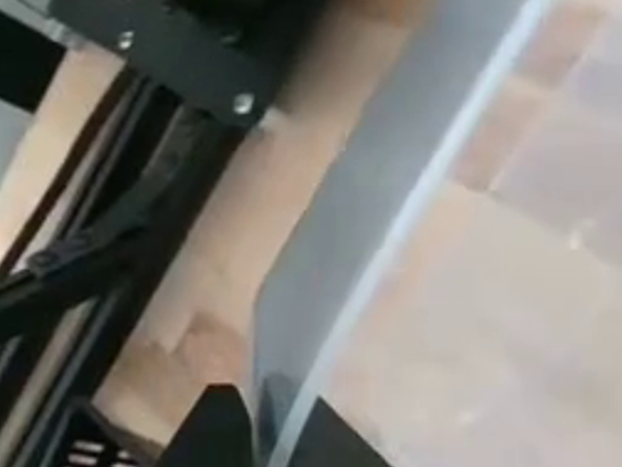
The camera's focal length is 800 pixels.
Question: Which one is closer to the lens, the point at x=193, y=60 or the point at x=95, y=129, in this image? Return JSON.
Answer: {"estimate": "point at x=193, y=60"}

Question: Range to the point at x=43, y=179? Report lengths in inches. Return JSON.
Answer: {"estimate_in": 18.9}

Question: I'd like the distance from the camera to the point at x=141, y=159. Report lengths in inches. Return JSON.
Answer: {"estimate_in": 16.8}

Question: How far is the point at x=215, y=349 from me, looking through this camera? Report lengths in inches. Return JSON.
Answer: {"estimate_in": 14.7}

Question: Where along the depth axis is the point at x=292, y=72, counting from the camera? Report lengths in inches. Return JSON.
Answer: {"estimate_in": 15.4}

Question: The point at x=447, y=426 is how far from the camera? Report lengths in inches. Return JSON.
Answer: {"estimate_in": 11.7}

